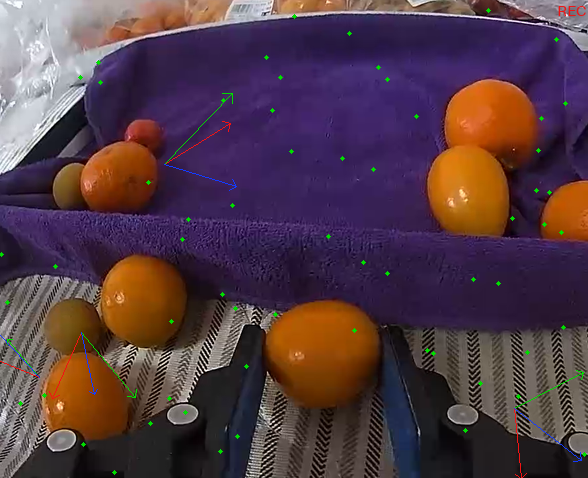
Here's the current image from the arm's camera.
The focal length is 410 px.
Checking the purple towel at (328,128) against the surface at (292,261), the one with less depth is the surface at (292,261).
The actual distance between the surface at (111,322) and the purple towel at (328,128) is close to 15 cm.
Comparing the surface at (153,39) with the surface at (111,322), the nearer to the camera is the surface at (111,322).
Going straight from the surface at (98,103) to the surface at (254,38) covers 12 cm.
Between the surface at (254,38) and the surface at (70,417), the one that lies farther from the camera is the surface at (254,38).
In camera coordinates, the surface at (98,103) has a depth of 25 cm.
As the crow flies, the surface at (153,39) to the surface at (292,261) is 27 cm.
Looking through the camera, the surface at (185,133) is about 24 cm away.
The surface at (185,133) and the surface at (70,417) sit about 18 cm from each other.
